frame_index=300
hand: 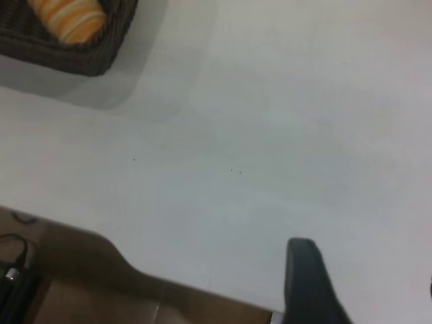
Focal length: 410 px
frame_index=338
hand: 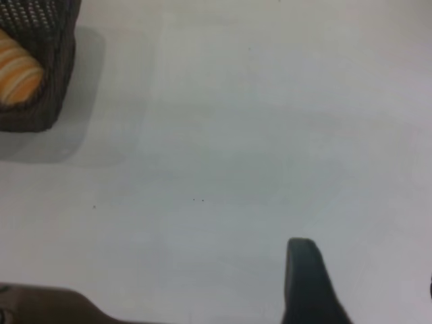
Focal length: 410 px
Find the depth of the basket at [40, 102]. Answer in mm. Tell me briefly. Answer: Somewhere near 391 millimetres.
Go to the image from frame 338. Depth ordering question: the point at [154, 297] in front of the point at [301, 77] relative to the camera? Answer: Yes.
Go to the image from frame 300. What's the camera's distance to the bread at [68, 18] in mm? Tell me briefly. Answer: The depth is 442 millimetres.
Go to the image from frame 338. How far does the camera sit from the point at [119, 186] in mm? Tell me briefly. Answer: Looks like 457 millimetres.
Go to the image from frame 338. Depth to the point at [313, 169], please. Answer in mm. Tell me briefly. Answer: About 468 millimetres from the camera.
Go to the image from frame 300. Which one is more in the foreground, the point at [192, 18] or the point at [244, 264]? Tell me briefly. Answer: The point at [244, 264] is closest.
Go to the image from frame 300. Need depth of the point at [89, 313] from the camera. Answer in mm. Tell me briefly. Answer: The point at [89, 313] sits about 1200 millimetres away.
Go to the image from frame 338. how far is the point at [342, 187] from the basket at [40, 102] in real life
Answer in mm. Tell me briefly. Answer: ~325 millimetres
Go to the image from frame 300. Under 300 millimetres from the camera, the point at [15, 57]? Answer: No.
